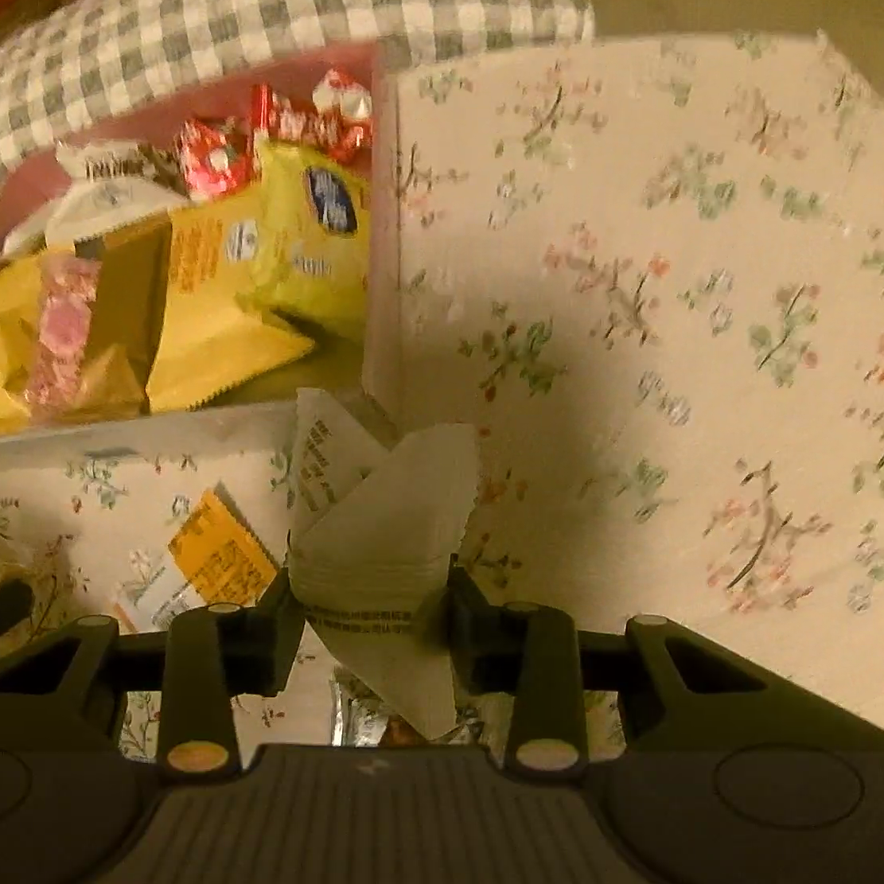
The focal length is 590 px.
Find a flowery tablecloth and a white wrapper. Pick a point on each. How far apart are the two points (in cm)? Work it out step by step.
Flowery tablecloth: pixel (734, 302), depth ≈ 20.5 cm
White wrapper: pixel (384, 533), depth ≈ 12.1 cm
Offset across the image ≈ 16.5 cm
Depth offset = 20.5 - 12.1 = 8.4 cm
Total distance = √(offset across the image² + depth offset²) = √(16.5² + 8.4²) = 18.5 cm
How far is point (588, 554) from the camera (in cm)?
19.4
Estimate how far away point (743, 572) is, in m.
0.177
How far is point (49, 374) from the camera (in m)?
0.242
